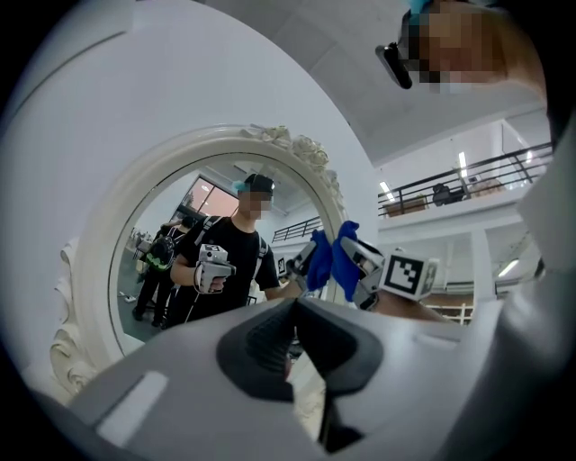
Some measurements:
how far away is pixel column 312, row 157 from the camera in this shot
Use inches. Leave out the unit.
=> 11.8
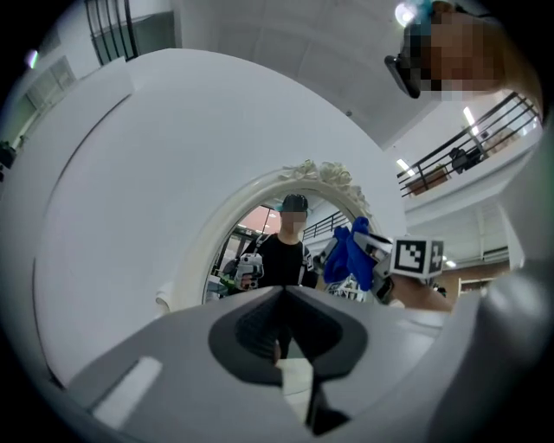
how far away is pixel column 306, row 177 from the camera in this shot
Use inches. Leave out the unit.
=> 12.7
